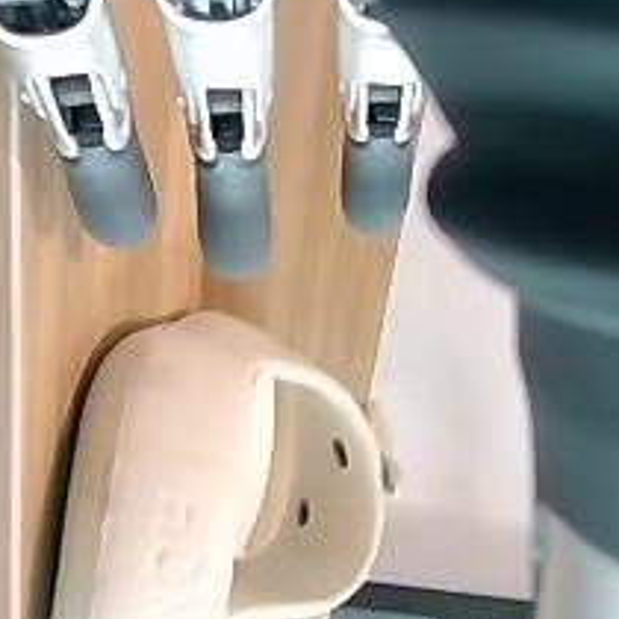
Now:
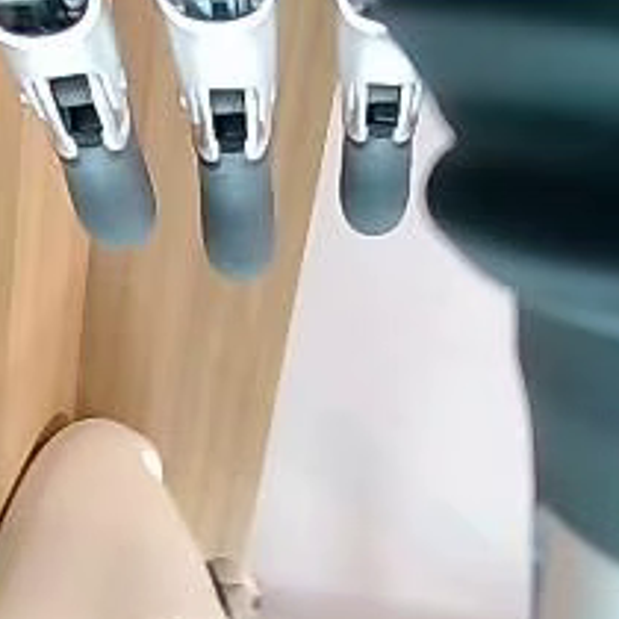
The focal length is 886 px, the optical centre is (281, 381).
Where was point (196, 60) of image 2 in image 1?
on the gripper
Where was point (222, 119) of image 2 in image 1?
on the gripper
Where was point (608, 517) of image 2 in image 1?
on the gripper
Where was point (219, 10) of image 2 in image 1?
on the gripper
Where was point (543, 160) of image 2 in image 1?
on the gripper
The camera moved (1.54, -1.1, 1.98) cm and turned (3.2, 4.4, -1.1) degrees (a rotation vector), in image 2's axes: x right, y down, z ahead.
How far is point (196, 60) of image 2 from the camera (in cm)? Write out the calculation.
In image 1: it moves with the camera, so can't triangulate
Depth by eye ~ 11.9 cm
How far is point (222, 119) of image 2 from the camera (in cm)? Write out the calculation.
In image 1: it moves with the camera, so can't triangulate
Depth by eye ~ 13.7 cm
